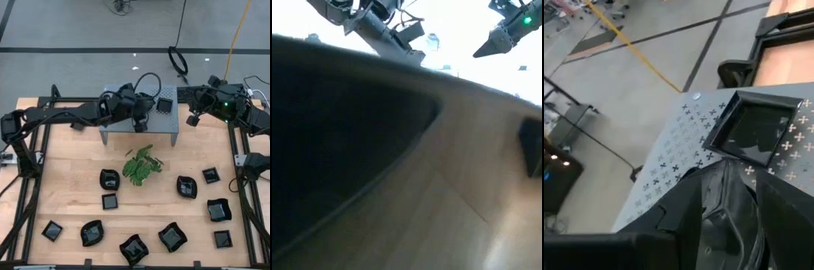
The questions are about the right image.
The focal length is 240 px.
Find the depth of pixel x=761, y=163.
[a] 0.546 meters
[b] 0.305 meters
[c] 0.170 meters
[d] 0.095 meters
[c] 0.170 meters

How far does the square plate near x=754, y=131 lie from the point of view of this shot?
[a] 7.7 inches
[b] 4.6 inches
[a] 7.7 inches

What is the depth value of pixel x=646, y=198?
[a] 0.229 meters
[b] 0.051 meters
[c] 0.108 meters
[a] 0.229 meters

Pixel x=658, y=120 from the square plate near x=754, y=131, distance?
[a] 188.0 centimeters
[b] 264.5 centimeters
[a] 188.0 centimeters

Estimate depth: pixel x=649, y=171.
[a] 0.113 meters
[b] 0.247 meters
[b] 0.247 meters

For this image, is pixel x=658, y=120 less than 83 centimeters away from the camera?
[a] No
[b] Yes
[a] No

